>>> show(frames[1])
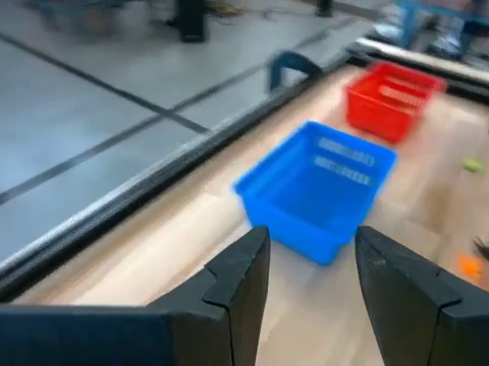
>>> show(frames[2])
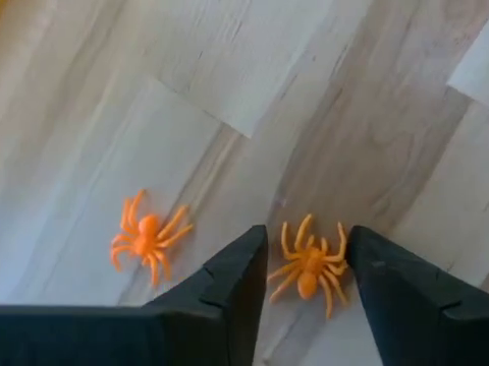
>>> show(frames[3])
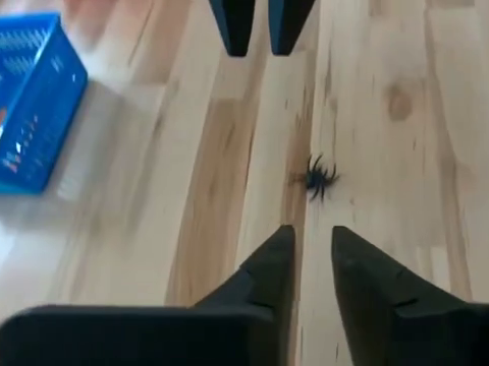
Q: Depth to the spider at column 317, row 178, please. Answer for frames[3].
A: About 23.3 cm.
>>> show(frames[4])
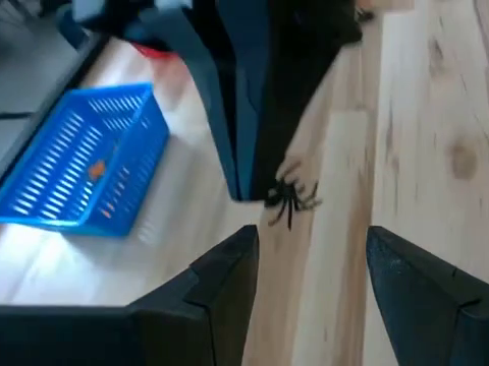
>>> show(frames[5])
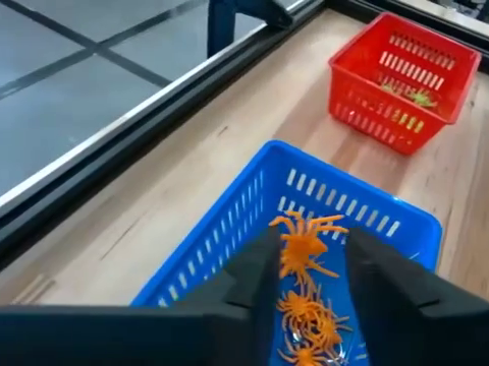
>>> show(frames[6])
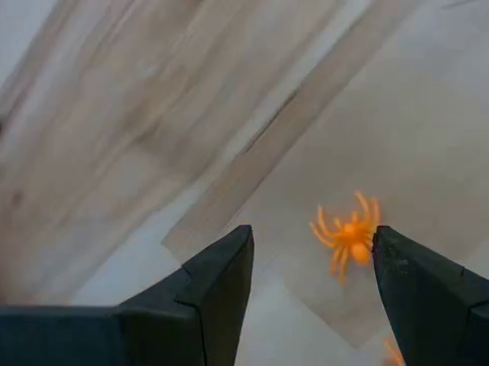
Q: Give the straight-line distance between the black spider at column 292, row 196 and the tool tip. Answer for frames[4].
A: About 3.9 cm.
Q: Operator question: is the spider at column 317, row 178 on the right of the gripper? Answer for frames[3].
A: Yes.
